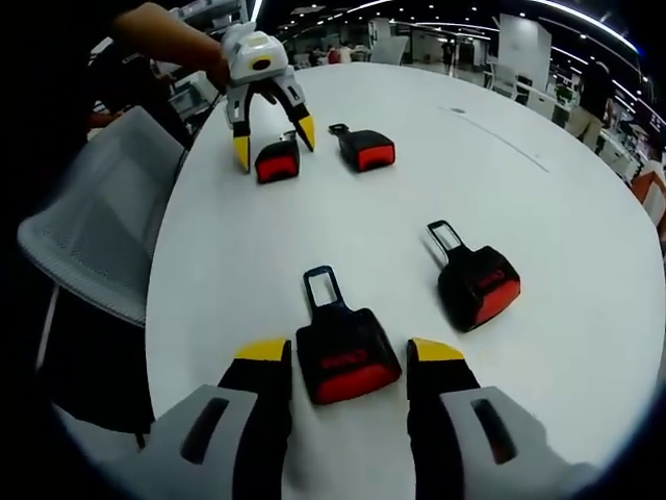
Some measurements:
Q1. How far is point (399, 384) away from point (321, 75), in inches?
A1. 46.0 inches

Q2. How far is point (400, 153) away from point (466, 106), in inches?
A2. 14.7 inches

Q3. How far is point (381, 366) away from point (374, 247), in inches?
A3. 3.6 inches

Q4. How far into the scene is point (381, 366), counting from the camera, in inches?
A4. 3.7 inches

